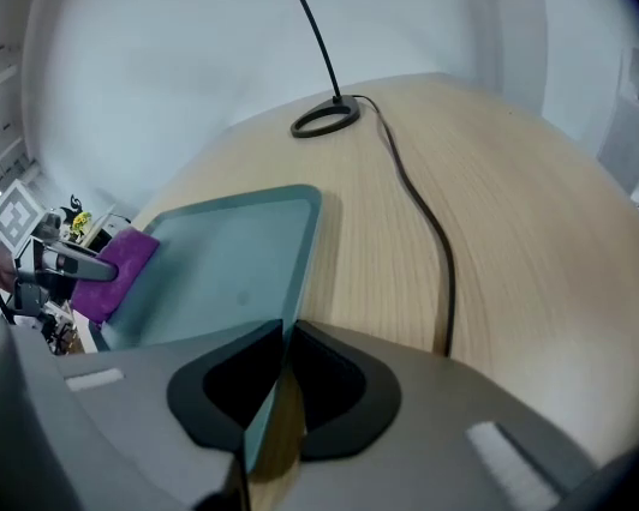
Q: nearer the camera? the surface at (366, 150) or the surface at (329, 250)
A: Closer: the surface at (329, 250)
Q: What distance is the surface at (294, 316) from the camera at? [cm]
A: It's roughly 12.3 cm from the lens.
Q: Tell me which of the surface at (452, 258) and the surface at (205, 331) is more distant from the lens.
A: The more distant is the surface at (205, 331).
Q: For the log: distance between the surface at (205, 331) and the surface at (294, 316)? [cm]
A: About 7.5 cm apart.
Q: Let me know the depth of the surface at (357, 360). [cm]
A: It's about 6.8 cm away.
